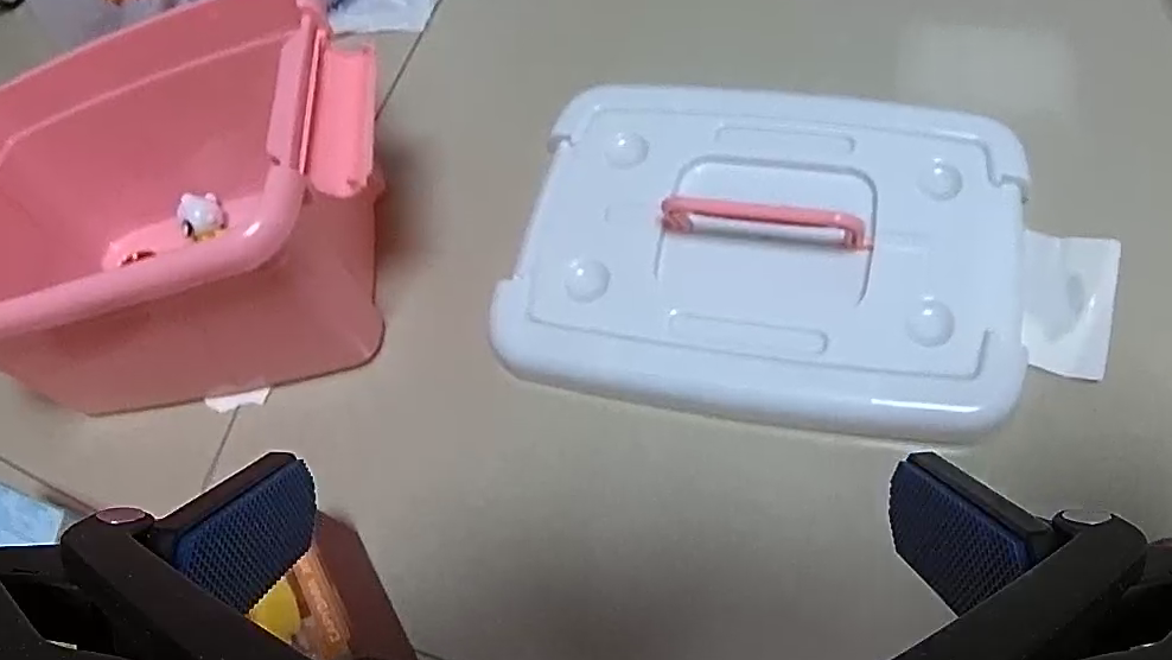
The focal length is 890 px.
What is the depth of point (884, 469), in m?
0.411
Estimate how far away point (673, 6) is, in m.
0.608
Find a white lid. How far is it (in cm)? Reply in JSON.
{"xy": [765, 278], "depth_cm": 45.8}
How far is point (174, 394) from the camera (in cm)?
49.8
